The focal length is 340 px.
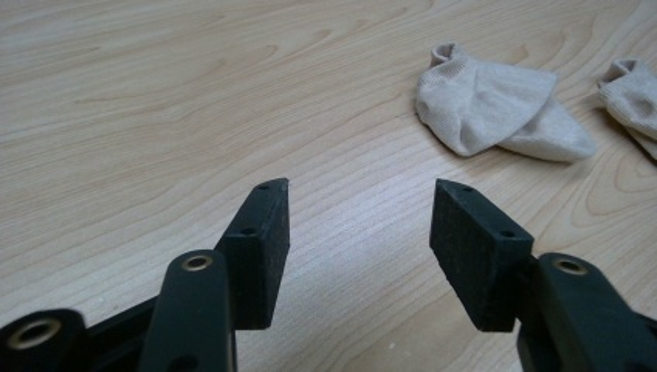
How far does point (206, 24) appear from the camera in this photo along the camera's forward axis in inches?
10.93

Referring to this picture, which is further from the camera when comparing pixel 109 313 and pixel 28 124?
pixel 28 124

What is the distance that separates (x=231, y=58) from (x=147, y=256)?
0.526 feet

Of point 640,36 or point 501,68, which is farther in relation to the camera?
point 640,36

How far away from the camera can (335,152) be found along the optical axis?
0.200 m

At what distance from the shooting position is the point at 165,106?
0.714ft

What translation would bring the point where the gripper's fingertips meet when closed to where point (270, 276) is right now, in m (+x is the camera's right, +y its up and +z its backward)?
(-0.023, -0.014, 0.034)

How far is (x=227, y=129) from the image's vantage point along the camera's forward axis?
0.208m

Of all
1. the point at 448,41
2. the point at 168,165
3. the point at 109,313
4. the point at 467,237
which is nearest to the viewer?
the point at 467,237

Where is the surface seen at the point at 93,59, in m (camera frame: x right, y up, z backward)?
(-0.171, 0.092, -0.242)

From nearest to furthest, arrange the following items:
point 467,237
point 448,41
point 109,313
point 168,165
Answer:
point 467,237, point 109,313, point 168,165, point 448,41

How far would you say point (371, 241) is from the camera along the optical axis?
0.167m

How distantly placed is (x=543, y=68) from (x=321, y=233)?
227 mm

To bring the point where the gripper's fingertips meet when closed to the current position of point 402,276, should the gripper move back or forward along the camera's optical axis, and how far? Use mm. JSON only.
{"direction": "forward", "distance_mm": 44}

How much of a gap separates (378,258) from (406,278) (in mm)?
16

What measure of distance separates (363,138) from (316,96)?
0.048 metres

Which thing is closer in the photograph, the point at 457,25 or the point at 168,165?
the point at 168,165

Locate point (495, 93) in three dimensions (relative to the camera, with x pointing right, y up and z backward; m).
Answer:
(0.103, 0.057, -0.208)

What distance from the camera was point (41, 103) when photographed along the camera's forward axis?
0.214 m

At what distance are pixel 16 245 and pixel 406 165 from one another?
20.1cm

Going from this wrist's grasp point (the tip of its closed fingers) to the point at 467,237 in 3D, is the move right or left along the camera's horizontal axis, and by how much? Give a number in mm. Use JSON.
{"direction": "right", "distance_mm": 25}

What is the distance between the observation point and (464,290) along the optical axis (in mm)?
84

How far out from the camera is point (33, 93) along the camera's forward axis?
0.218m

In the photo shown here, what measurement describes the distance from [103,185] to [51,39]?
0.161 metres

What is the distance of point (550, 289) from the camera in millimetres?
61

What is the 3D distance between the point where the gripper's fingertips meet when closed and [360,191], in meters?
0.072

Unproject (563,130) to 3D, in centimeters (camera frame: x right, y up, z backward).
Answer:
(14.6, 3.5, -20.8)
